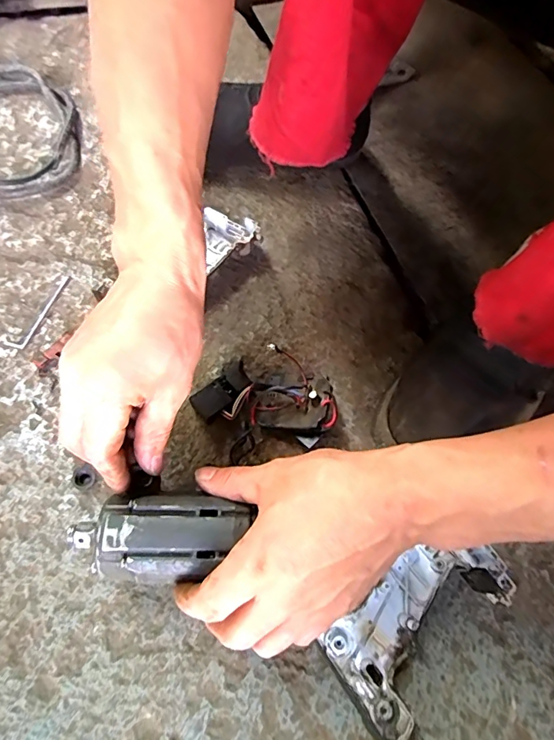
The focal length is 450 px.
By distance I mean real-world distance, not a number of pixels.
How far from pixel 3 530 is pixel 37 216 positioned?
319mm

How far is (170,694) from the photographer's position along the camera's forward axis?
1.003ft

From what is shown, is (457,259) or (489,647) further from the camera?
(457,259)

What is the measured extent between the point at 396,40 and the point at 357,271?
20.4 centimetres

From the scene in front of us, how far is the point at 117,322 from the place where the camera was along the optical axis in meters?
0.270

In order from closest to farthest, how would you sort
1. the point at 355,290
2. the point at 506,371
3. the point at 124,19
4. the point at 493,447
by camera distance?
the point at 493,447 < the point at 124,19 < the point at 506,371 < the point at 355,290

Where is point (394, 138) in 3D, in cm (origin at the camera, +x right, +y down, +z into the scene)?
(15.2, -30.0, 58.3)

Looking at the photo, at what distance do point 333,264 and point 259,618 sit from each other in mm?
348

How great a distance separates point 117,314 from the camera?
27.5 cm

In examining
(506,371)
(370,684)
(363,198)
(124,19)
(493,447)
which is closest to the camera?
(493,447)

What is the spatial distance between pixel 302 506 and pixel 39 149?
1.708 feet

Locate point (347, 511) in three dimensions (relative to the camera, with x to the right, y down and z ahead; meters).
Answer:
(0.038, 0.075, 0.240)

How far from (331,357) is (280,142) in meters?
0.193

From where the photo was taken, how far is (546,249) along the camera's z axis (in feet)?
0.788

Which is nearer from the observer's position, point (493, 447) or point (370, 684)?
point (493, 447)

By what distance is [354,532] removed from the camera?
0.241 metres

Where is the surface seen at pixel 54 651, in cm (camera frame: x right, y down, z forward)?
(-15.4, 19.5, 31.2)

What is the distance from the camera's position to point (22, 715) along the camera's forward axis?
0.969 ft

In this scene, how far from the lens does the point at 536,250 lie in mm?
248

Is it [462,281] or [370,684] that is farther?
[462,281]

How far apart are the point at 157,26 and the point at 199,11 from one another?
28 mm

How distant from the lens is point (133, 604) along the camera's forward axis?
32.8 centimetres

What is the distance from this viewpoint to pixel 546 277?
0.783 ft
